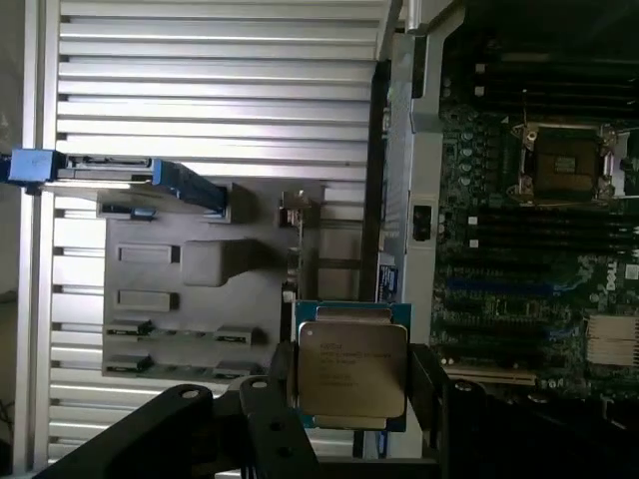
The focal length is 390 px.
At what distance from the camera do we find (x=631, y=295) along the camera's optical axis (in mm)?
358

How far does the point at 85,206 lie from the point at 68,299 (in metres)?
0.100

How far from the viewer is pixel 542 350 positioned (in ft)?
1.190

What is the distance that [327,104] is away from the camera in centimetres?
39.0

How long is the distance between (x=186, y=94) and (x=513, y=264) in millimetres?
361

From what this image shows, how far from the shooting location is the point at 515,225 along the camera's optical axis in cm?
36.1

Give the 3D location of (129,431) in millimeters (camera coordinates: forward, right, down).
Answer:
(84, -41, 40)

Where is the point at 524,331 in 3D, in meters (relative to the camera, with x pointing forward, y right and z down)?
(0.363, 0.192, 0.082)

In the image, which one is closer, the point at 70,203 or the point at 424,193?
the point at 424,193

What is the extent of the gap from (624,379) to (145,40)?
57.1cm

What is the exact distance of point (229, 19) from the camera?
0.394 meters

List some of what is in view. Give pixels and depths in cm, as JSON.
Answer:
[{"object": "socket", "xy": [561, 161], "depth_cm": 35.8}, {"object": "cpu", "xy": [351, 370], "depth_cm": 14.2}]

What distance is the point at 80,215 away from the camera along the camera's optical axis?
0.408 meters

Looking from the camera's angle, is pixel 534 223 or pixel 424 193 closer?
pixel 424 193

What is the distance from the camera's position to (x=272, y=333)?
1.267ft

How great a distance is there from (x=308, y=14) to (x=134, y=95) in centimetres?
19.5

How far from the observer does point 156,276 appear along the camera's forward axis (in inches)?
15.40
